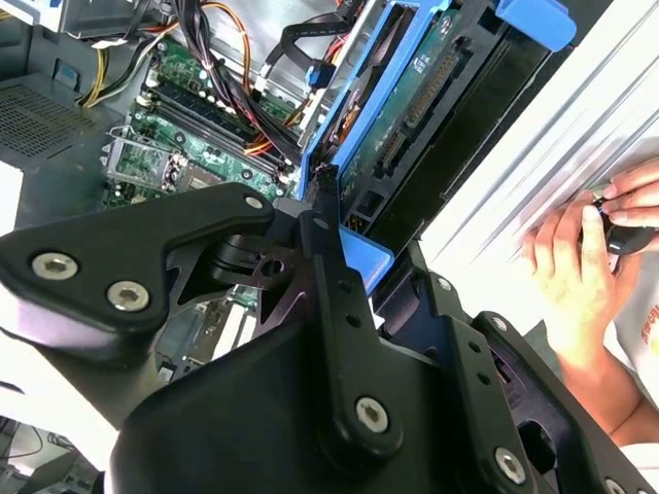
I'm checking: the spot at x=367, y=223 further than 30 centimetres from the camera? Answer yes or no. No
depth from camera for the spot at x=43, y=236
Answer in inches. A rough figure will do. The spot at x=43, y=236 sits about 3 inches away.
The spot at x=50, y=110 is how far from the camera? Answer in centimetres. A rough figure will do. 36 centimetres, roughly.
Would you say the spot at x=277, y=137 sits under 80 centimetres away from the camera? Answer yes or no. Yes
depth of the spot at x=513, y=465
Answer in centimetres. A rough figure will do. Its depth is about 7 centimetres.
